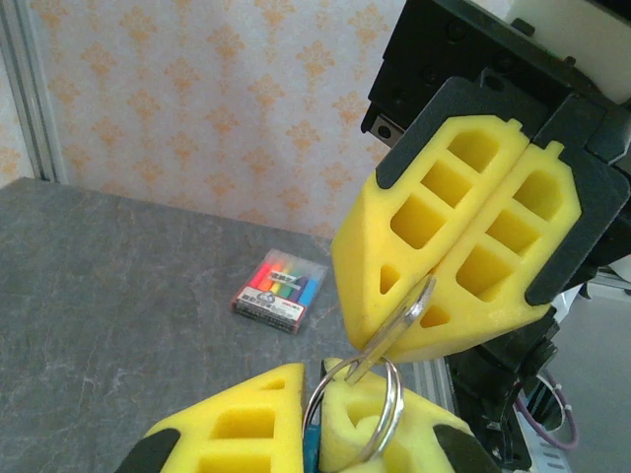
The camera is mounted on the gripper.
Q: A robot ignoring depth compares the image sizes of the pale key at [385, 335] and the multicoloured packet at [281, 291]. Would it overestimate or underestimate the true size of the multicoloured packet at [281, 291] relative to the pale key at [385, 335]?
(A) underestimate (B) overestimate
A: A
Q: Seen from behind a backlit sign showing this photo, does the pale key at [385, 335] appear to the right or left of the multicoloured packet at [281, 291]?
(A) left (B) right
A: A
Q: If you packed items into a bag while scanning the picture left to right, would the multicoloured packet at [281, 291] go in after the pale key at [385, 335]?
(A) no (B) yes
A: A
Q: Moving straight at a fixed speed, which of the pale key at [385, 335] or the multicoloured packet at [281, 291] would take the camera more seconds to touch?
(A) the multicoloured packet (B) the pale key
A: A
